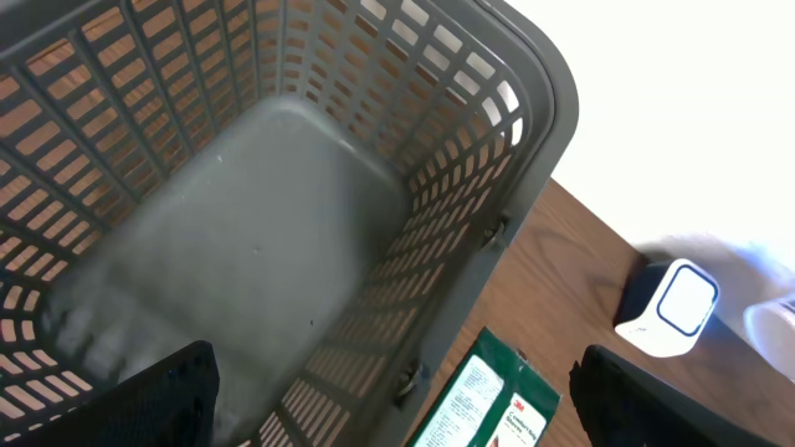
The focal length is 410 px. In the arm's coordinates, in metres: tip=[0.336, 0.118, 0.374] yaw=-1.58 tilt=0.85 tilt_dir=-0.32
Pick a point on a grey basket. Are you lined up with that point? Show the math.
Grey basket: pixel (368, 118)
Going straight down, the gripper lands at: (282, 365)
Offset right in the picture: about 0.064 m
Offset up in the picture: about 0.273 m
Picture right, in the arm's axes = (cos(yaw), sin(yaw)) = (cos(-1.58), sin(-1.58)) = (-0.009, -1.000)
Picture up, in the arm's axes = (-sin(yaw), cos(yaw)) = (1.000, -0.009)
Move = offset right * picture right + offset up * picture up = 0.064 * (-0.009, -1.000) + 0.273 * (1.000, -0.009) = (0.272, -0.066) m
New position = tip + move = (0.336, 0.118) + (0.272, -0.066) = (0.608, 0.052) m
Length of the move = sqrt(0.272^2 + (-0.066)^2) = 0.280 m
Lined up (within 0.02 m)? 0.280 >= 0.02, so no
